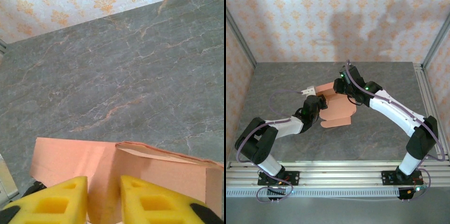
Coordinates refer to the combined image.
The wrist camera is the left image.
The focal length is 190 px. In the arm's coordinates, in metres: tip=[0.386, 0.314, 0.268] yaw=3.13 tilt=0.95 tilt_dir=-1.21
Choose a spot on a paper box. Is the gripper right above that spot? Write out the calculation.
Paper box: at (108, 191)
Where the gripper would land: (103, 183)
Offset right in the picture ≈ 0.005 m
Offset up in the picture ≈ -0.003 m
Picture right, in the arm's axes = (cos(yaw), sin(yaw)) = (cos(3.13), sin(3.13)) = (-1.000, 0.012)
Picture up, in the arm's axes = (-sin(yaw), cos(yaw)) = (-0.012, -1.000)
Move = offset right · picture right + offset up · picture up = 0.005 · (-1.000, 0.012) + (-0.003) · (-0.012, -1.000) = (-0.005, 0.003) m
New position = tip + move = (0.386, 0.314) + (-0.005, 0.003) = (0.381, 0.317) m
Distance to move = √((-0.005)² + 0.003²) = 0.006 m
Lined up (within 0.02 m)? 0.006 < 0.02, so yes
